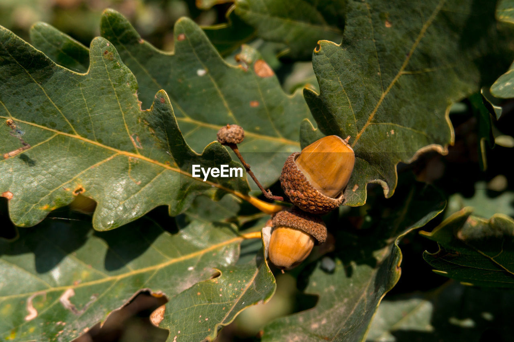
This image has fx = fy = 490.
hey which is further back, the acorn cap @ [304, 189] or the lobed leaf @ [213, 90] lobed leaf
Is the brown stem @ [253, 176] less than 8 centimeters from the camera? no
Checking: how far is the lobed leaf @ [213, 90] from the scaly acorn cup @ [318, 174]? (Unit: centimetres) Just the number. 6.0
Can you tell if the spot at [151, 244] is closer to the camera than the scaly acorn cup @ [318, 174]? no
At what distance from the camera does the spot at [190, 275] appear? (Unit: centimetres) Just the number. 15.9
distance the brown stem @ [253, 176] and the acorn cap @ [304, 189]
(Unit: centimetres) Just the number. 1.6
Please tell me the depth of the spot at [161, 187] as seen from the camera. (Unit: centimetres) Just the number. 14.6
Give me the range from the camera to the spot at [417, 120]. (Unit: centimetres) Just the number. 12.4
